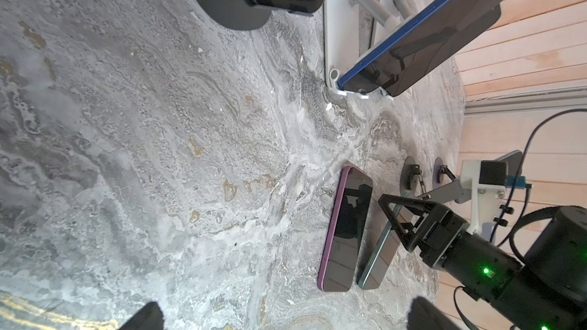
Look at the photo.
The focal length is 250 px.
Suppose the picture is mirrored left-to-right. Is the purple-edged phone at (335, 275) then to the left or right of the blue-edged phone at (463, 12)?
Right.
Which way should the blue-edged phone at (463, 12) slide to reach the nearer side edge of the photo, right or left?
Right.
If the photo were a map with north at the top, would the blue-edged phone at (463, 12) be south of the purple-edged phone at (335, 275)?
No.
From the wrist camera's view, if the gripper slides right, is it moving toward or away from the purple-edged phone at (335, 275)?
Toward.
